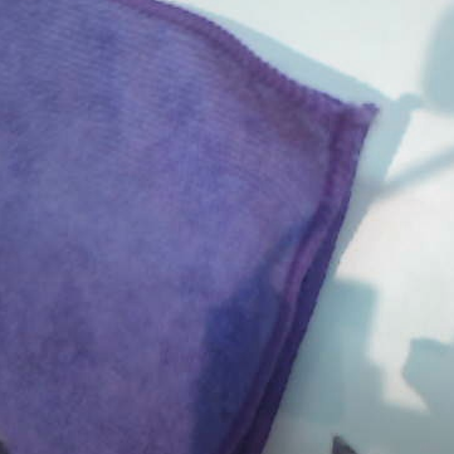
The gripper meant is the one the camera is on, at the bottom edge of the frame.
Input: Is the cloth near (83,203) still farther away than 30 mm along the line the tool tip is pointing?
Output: Yes.
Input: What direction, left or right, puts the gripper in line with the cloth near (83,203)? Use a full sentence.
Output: The side of the gripper that the cloth near (83,203) is on is the left.
